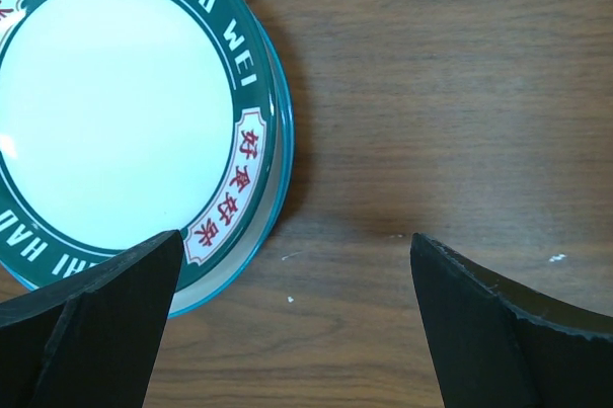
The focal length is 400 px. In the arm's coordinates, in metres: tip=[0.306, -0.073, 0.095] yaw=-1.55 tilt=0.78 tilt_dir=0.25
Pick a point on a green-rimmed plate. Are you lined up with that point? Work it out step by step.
Green-rimmed plate: pixel (140, 106)
Where the gripper would land if it went straight down: (330, 208)
Offset right in the picture ≈ -0.104 m
Offset up in the picture ≈ 0.057 m
Picture right, in the arm's axes = (cos(yaw), sin(yaw)) = (cos(-1.55), sin(-1.55)) = (0.021, -1.000)
Picture up, in the arm's axes = (-sin(yaw), cos(yaw)) = (1.000, 0.021)
Move = offset right × picture right + offset up × picture up = -0.104 × (0.021, -1.000) + 0.057 × (1.000, 0.021) = (0.055, 0.105) m
Goal = tip + move = (0.306, -0.073) + (0.055, 0.105) = (0.361, 0.032) m
Distance to move = √(0.055² + 0.105²) = 0.119 m
Lined up (within 0.02 m)? 0.119 ≥ 0.02, so no
